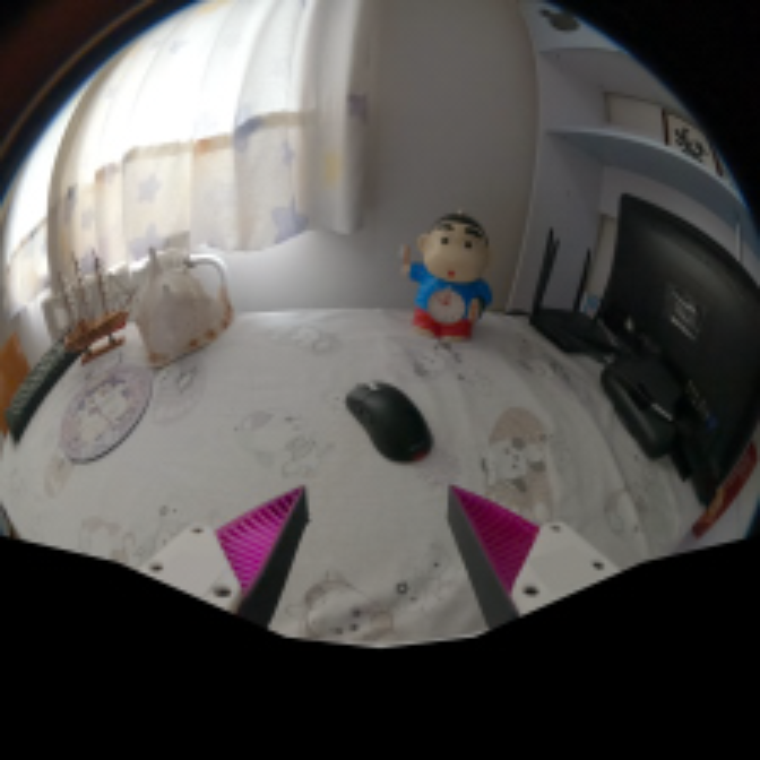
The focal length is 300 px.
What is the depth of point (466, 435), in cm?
35.2
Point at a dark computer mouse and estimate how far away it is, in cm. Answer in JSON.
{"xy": [398, 429], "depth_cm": 32.2}
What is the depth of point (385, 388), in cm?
36.3
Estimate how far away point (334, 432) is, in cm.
34.2
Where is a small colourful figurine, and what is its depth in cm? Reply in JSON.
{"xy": [452, 293], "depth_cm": 47.0}
